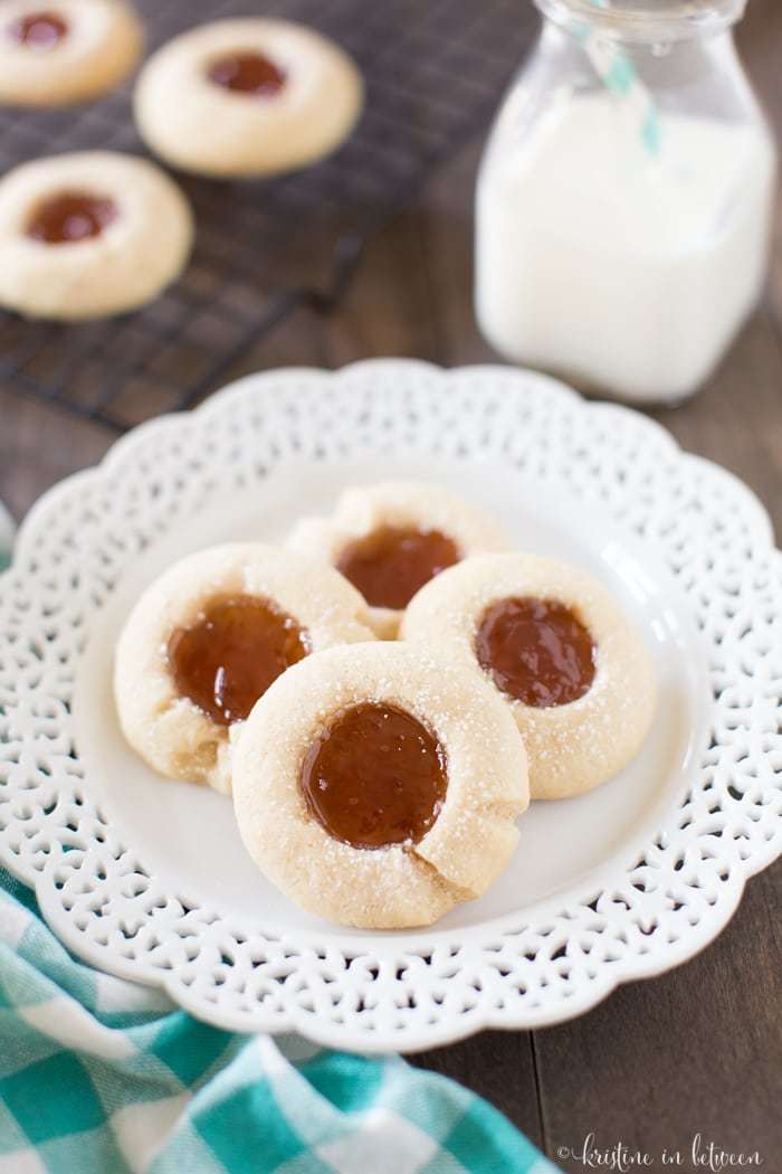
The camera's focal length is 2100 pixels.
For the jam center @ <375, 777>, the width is 2.7 cm.
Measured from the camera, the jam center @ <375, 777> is 39.0 cm away.
